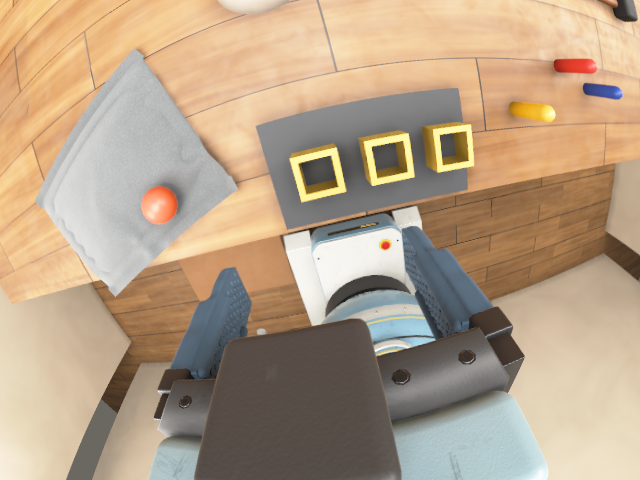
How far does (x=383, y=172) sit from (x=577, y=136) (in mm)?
337

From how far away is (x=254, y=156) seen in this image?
0.288 m

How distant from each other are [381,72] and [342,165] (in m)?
0.110

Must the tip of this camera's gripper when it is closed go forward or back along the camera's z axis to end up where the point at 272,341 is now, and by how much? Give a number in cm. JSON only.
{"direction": "back", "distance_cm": 10.4}

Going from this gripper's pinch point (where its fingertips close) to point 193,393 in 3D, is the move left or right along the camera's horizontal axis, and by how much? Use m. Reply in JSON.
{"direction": "left", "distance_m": 0.038}

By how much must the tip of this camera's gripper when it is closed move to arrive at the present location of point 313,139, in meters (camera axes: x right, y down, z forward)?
(-0.008, -0.118, 0.112)

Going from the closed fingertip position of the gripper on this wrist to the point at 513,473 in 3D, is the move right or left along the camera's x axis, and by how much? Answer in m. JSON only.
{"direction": "right", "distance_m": 0.036}

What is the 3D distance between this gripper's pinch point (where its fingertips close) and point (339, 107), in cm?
17.8

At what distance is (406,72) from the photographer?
250 millimetres

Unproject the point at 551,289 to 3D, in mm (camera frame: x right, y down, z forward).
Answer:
(1465, 313, 1321)

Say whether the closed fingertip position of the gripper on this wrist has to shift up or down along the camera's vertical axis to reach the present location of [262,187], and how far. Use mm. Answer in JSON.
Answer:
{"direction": "up", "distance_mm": 75}

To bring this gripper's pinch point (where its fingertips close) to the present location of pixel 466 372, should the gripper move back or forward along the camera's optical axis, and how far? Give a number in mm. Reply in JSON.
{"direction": "back", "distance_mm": 102}

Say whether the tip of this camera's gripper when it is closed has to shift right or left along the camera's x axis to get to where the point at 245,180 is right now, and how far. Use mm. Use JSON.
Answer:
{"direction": "left", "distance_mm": 84}

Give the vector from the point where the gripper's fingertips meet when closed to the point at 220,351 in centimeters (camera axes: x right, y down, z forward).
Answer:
(-4.4, 3.2, -4.7)

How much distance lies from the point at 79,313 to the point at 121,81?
1584mm

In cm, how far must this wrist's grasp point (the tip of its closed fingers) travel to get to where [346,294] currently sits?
87.8

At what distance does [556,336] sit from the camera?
1.044m

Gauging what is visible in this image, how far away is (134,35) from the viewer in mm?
209

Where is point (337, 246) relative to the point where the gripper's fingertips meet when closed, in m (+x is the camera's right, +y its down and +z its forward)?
(0.061, 0.007, 0.836)

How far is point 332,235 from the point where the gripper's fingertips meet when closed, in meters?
0.860
